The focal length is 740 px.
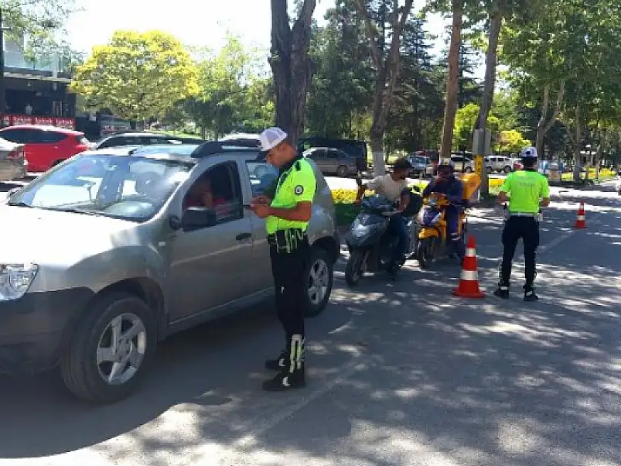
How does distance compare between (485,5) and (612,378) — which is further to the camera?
(485,5)

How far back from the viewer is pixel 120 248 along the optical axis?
16.2 feet

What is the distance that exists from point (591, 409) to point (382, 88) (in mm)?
16860

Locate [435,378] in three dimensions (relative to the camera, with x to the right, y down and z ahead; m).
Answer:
(0.96, 1.11, 5.62)

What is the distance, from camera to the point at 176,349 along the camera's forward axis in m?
6.21

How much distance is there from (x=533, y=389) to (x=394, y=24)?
632 inches

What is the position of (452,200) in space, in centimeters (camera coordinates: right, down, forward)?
(210, -48, 1091)

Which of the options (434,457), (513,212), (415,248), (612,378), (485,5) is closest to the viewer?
(434,457)

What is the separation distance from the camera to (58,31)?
44.6 m

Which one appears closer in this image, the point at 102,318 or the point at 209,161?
the point at 102,318

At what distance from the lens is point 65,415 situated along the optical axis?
4646 millimetres

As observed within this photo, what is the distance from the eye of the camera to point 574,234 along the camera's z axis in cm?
1678

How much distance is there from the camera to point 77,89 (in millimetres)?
51028

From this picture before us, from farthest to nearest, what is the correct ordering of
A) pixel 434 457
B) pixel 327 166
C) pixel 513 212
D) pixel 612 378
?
pixel 327 166, pixel 513 212, pixel 612 378, pixel 434 457

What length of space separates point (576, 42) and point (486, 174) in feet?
42.6

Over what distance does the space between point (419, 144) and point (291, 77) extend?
4564cm

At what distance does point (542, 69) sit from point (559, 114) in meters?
16.2

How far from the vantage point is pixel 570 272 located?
36.6ft

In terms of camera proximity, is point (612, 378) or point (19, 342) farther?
point (612, 378)

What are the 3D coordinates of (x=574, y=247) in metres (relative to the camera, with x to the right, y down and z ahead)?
(5.20, 0.28, 14.42)

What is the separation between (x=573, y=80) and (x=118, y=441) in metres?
38.1

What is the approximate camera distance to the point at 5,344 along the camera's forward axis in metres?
4.35

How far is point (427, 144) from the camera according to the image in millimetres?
59741
